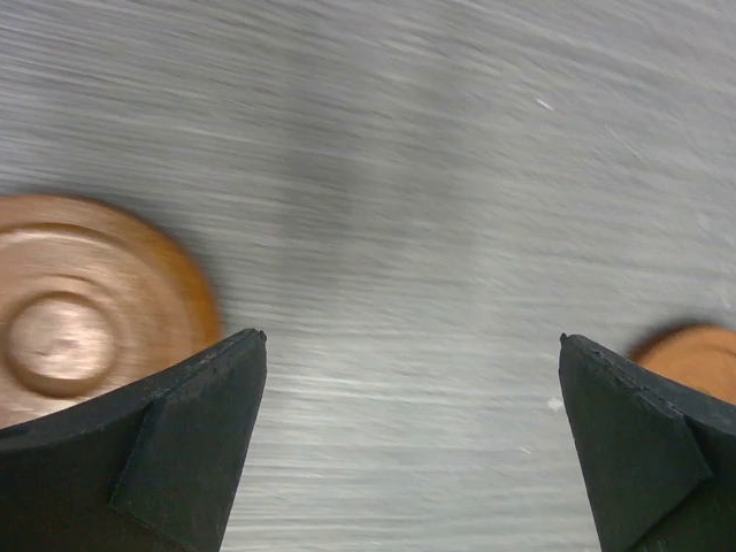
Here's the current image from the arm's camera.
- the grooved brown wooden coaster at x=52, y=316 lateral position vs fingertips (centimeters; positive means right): -13.3
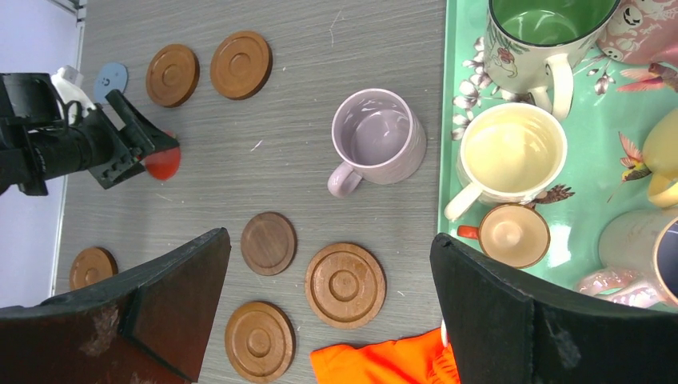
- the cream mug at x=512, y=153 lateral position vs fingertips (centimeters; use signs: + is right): +20.8
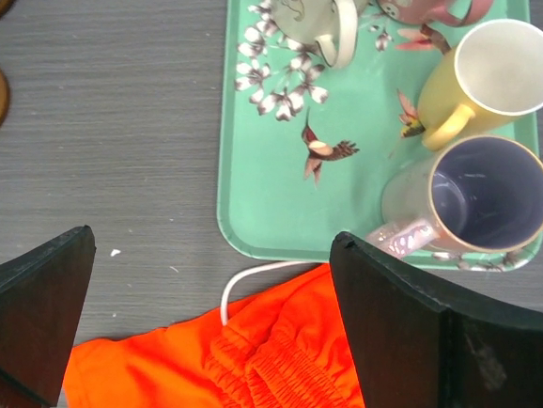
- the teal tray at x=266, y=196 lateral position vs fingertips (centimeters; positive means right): +5.3
